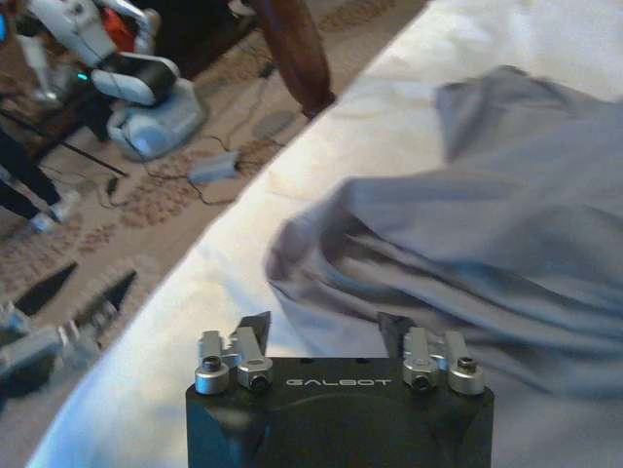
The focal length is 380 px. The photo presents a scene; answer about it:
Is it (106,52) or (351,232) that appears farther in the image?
(106,52)

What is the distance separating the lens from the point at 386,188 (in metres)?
0.312

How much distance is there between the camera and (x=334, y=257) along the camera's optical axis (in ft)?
1.088

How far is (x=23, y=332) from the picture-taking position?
0.979 feet

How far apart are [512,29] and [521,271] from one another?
0.424 metres

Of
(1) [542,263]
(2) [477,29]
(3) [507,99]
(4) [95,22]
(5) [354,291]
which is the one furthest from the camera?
(4) [95,22]

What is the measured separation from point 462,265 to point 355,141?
0.245 m

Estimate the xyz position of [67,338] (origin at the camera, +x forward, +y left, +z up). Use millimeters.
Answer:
(270, 171, -73)

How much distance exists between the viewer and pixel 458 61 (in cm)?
50.5

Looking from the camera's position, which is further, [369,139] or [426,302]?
[369,139]

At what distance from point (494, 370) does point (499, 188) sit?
0.417ft

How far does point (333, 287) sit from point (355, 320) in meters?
0.033

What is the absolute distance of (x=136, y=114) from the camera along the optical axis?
2087 millimetres

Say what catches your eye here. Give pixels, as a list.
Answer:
- shirt [487, 224]

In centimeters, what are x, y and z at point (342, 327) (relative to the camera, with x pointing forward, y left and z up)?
(29.8, -2.7, -7.1)

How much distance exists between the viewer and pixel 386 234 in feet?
1.015

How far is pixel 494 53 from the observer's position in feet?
1.624

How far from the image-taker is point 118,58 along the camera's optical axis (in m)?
2.130
